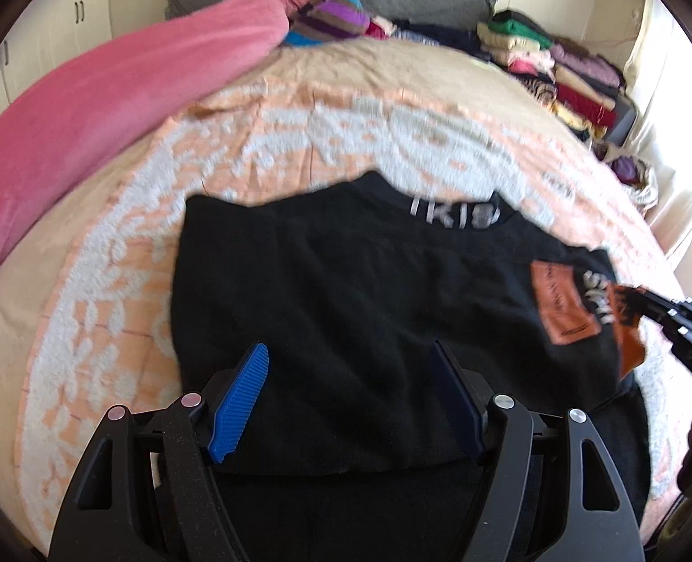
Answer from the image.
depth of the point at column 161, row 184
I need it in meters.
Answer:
roughly 0.23 meters
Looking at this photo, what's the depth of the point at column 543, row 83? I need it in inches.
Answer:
roughly 35 inches
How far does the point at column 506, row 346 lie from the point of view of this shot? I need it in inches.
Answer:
roughly 6 inches
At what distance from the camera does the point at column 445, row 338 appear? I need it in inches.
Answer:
roughly 6 inches
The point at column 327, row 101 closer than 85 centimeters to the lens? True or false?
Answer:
true
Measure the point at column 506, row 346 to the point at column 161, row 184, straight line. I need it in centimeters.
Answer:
roughly 33 centimeters
